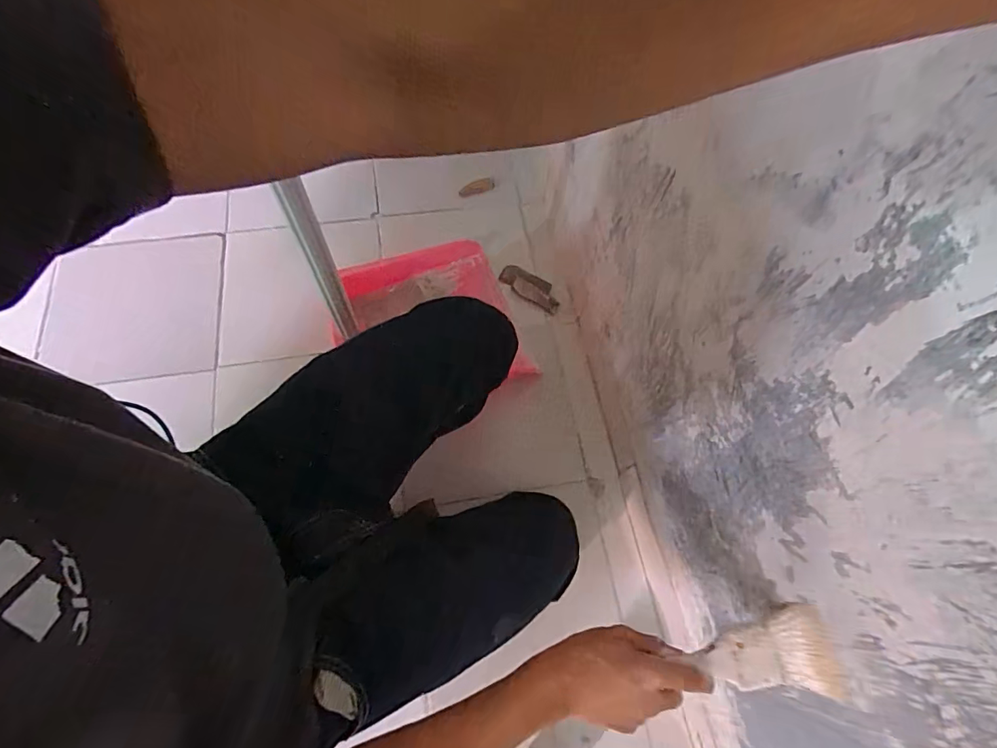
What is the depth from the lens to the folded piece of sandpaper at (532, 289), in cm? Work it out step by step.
Opposite edges: (500, 272), (560, 305)
True size across the line of sight ≈ 13.5 cm
Size in the image = sqrt((560 - 500)^2 + (305 - 272)^2) = 68 px
Focal length ≈ 470 px
Depth = focal length * true size / size in the image = 470 * 13.5 / 68 = 93.3 cm
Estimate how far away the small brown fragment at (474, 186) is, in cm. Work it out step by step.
Opposite edges: (458, 192), (495, 183)
True size across the line of sight ≈ 8.0 cm
Size in the image = sqrt((495 - 458)^2 + (192 - 183)^2) = 38 px
Depth = focal length * true size / size in the image = 470 * 8.0 / 38 = 98.9 cm
